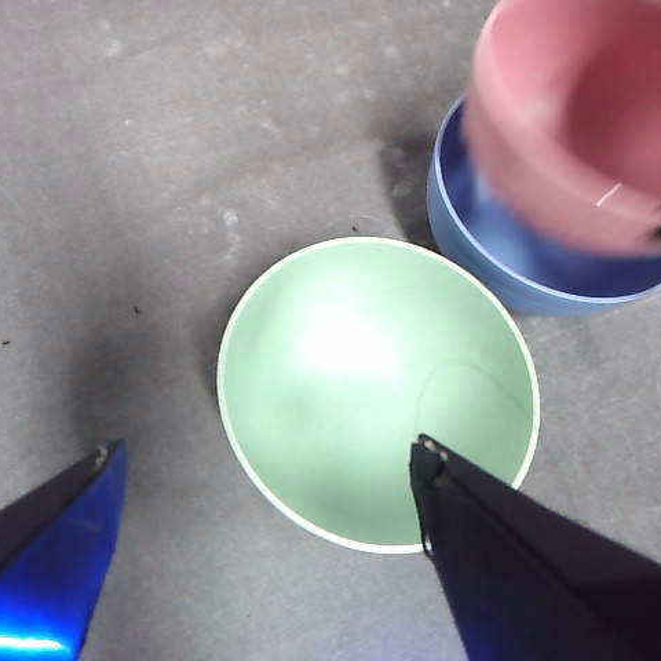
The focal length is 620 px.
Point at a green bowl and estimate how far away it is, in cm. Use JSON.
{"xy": [378, 393], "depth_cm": 35.6}
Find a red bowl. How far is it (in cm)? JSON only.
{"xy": [577, 117], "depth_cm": 37.2}
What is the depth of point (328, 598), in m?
0.323
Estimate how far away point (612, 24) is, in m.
0.333
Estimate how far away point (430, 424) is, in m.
0.341
